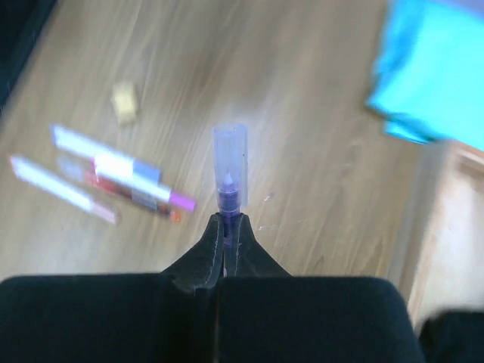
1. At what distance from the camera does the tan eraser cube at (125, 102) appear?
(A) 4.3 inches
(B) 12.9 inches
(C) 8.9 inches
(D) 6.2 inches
(B) 12.9 inches
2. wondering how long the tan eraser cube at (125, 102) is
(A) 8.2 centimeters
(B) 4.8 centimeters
(B) 4.8 centimeters
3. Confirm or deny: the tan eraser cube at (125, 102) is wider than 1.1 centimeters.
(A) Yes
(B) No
(A) Yes
